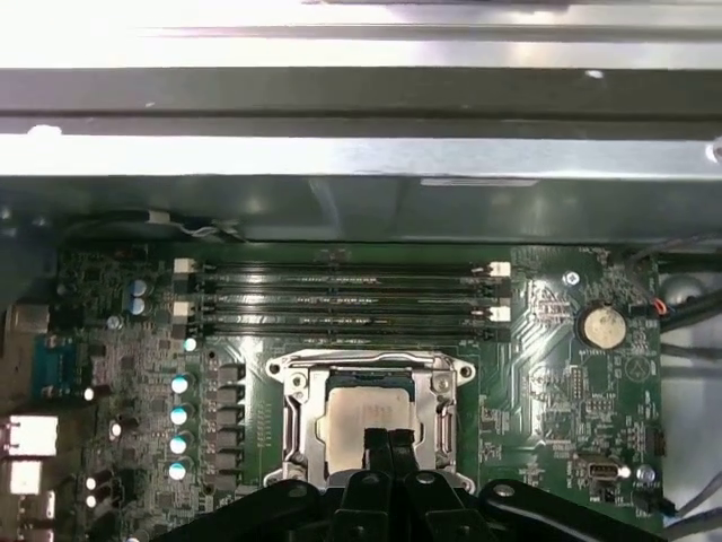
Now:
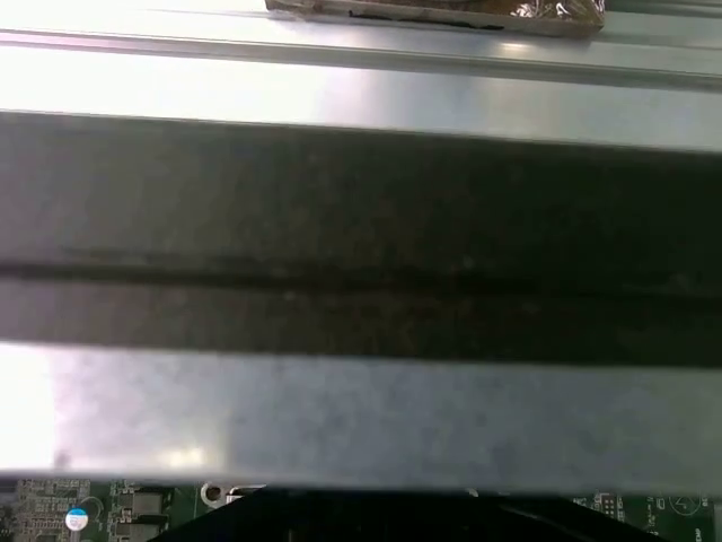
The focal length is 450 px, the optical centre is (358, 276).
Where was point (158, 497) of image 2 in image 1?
[235, 370]
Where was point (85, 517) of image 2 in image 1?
[185, 383]
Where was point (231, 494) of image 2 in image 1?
[288, 368]
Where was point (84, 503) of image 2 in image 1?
[183, 375]
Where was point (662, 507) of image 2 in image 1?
[619, 375]
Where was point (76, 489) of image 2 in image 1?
[175, 367]
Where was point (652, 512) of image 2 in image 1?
[611, 379]
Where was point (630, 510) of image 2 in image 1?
[593, 378]
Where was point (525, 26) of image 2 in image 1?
out of view
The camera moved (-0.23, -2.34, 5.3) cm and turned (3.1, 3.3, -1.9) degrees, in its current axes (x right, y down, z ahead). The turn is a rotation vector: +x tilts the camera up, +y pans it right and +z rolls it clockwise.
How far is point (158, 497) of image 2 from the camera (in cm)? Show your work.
Same point in image 1: (235, 370)
Lens distortion: small
With the camera's turn undone = (235, 370) rotated by (-3.1, -3.3, 1.9) degrees = (201, 393)
Shift in y = 393 − 497 = -104 px
Pixels from centre = 393 − 276 = 117 px
Depth = (focal length × move down − pixels from centre × move ahead) / shift = (450 × (-2.34) − 117 × 5.3) / (-104) = (-1053 − 620.1) / (-104) = -1673.1 / (-104) = 16.1 cm
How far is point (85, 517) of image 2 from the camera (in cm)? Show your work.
Same point in image 1: (185, 383)
Lens distortion: small
With the camera's turn undone = (185, 383) rotated by (-3.1, -3.3, 1.9) degrees = (148, 406)
Shift in y = 406 − 517 = -111 px
Pixels from centre = 406 − 276 = 130 px
Depth = (focal length × move down − pixels from centre × move ahead) / shift = (450 × (-2.34) − 130 × 5.3) / (-111) = (-1053 − 689) / (-111) = -1742 / (-111) = 15.7 cm
